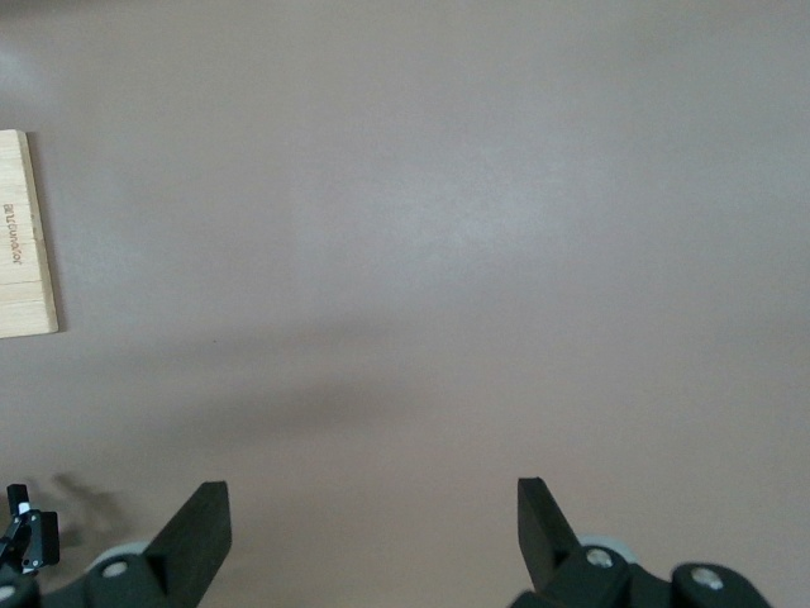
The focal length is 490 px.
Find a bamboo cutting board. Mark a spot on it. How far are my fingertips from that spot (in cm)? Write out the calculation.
Where the fingertips would meet: pixel (375, 484), depth ≈ 16.4 cm
Bamboo cutting board: pixel (27, 294), depth ≈ 56.8 cm
Forward = object depth - fingertip depth = 56.8 - 16.4 = 40.4 cm
Right of the fingertips ≈ -43.6 cm
Down from the fingertips ≈ -7.3 cm
Straight-line distance = √(forward² + right² + down²) = √(40.4² + (-43.6)² + (-7.3)²) = 59.9 cm
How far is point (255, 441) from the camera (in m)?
0.613
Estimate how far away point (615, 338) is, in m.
0.613
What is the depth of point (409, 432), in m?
0.617
